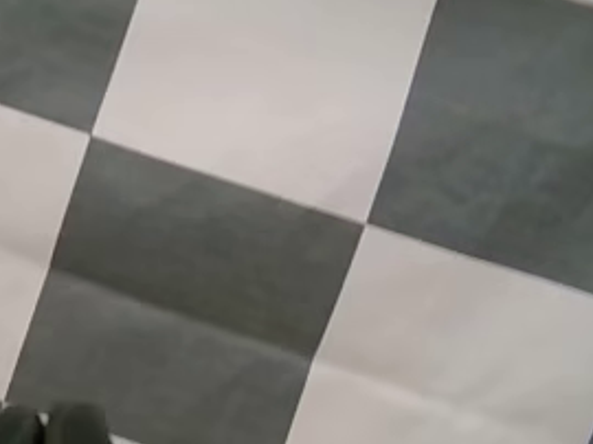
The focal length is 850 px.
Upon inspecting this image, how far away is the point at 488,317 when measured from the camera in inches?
19.69

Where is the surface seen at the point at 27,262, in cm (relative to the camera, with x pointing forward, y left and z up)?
(45.5, 14.8, -2.3)

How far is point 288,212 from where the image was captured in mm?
475

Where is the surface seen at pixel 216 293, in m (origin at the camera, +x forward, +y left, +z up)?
(0.474, 0.045, -0.040)

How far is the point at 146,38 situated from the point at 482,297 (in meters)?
0.235

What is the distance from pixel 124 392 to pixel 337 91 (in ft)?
0.672

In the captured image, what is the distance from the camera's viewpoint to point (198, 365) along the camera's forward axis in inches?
18.74

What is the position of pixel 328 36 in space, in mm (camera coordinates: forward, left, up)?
(481, -16, 103)

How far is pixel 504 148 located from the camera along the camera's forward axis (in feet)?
1.632

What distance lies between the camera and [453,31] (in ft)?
1.621

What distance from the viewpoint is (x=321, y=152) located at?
1.567ft

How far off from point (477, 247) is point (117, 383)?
0.700 ft

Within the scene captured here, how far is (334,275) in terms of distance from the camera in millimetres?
482

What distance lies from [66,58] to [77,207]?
82 millimetres

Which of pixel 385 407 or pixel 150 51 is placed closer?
pixel 150 51

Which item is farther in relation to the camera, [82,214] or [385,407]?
[385,407]

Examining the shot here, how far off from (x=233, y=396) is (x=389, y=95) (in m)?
0.189

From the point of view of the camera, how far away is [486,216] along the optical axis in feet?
1.625

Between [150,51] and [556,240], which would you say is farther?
[556,240]

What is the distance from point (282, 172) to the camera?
474 mm

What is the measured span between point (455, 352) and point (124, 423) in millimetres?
189
